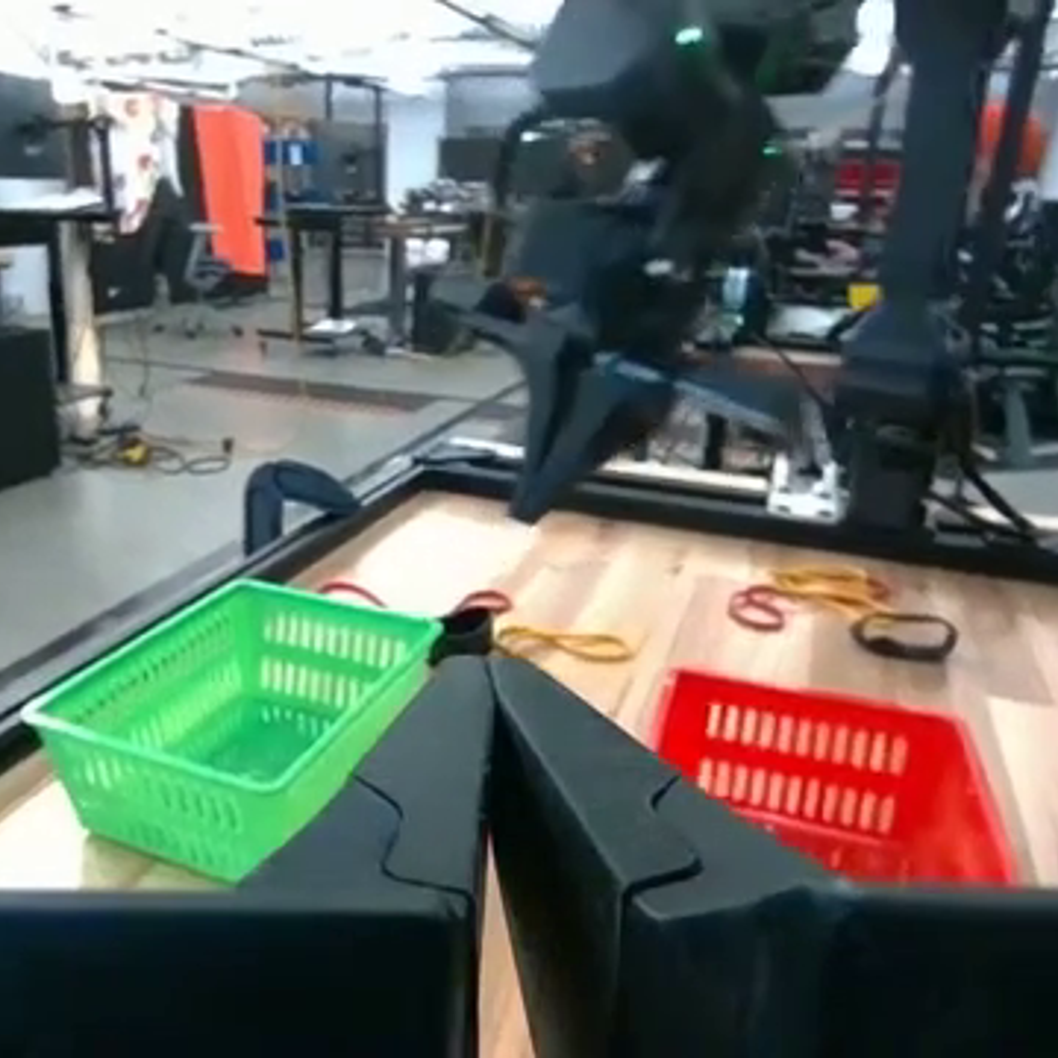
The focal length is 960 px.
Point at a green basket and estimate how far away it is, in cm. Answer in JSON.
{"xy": [213, 730], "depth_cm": 44.6}
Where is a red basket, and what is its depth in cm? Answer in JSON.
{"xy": [841, 768], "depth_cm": 38.3}
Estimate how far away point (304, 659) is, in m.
0.46
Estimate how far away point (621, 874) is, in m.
0.06
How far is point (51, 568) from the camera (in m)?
2.92
